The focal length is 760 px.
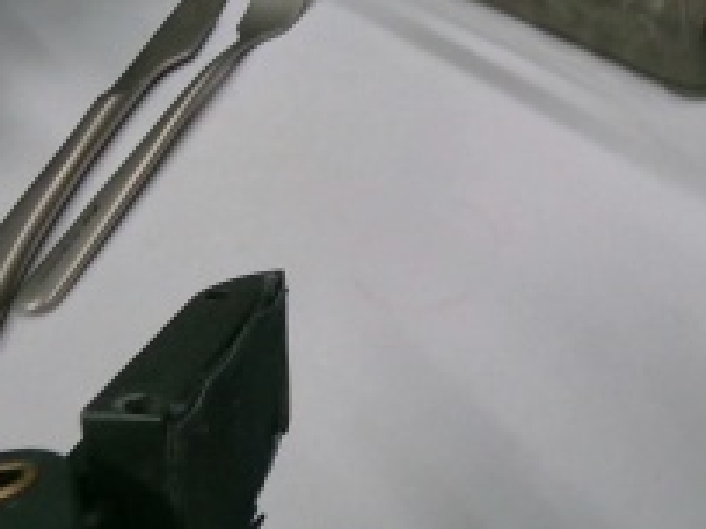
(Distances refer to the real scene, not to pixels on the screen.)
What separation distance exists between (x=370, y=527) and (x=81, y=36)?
254mm

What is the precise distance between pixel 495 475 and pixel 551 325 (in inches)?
1.55

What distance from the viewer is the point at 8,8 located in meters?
0.361

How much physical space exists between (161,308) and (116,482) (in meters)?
0.143

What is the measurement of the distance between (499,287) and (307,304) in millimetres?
49

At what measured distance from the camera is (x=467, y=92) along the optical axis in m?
0.238

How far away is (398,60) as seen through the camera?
260mm

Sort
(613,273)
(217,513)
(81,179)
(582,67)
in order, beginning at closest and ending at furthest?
1. (217,513)
2. (613,273)
3. (582,67)
4. (81,179)

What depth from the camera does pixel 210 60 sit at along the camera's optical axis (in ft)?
0.952

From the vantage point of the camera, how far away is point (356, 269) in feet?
0.656

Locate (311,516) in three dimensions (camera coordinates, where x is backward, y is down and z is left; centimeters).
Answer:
(-15.8, 5.2, 0.8)

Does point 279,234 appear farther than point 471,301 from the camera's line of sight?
Yes

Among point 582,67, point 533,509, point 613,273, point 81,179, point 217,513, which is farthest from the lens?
point 81,179

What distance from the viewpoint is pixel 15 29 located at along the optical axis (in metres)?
0.345

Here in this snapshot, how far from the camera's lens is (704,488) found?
0.138 meters

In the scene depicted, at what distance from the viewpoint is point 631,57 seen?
8.64 inches

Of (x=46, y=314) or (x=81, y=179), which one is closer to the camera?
(x=46, y=314)

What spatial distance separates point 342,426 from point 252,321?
3.48 inches

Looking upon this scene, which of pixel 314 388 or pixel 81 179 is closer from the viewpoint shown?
pixel 314 388

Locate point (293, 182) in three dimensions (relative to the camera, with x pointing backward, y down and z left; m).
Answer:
(-0.230, -0.024, 0.017)

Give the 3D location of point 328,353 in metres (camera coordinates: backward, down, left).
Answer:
(-0.185, 0.021, 0.005)

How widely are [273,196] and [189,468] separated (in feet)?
0.536

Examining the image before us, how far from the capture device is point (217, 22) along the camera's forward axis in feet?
1.010
